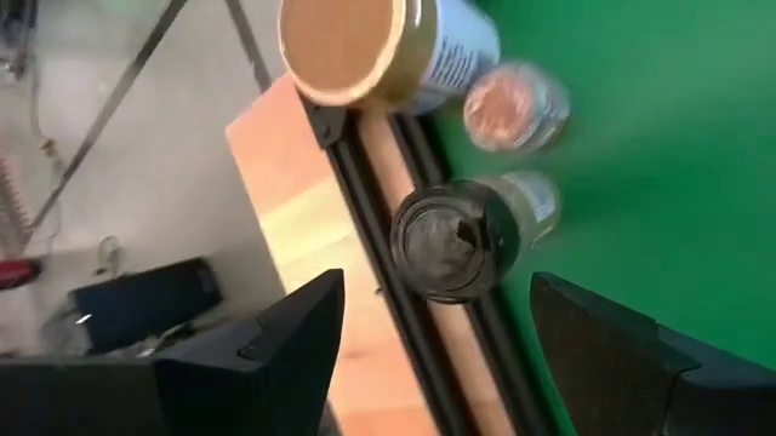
Is the yellow-lidded jar less than 1 inch away from the gripper tips or not? Answer: no
